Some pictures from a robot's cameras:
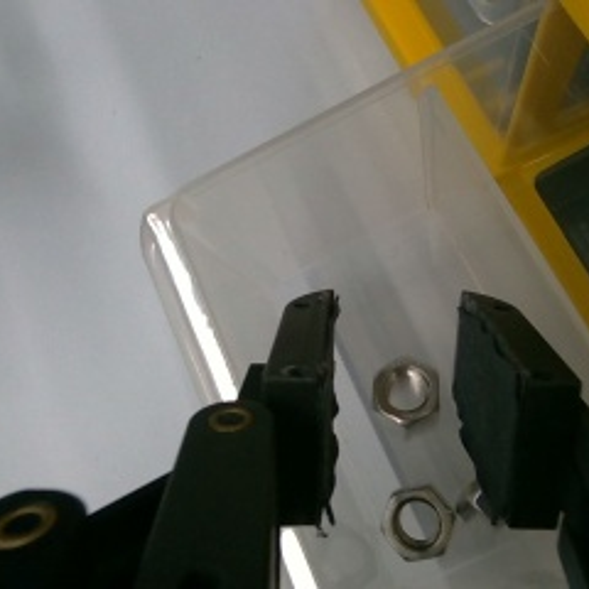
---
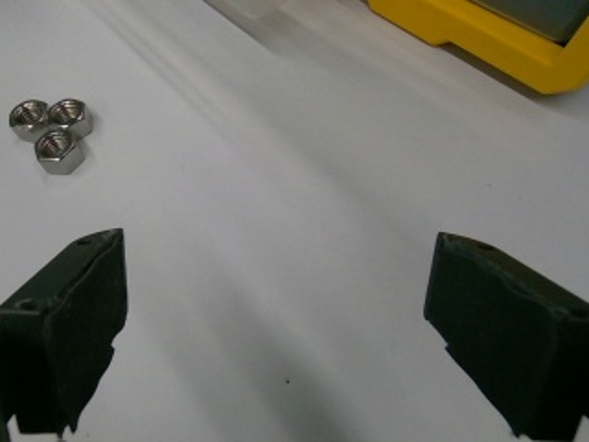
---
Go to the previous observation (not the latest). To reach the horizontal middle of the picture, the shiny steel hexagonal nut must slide left.
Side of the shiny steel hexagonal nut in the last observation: left.
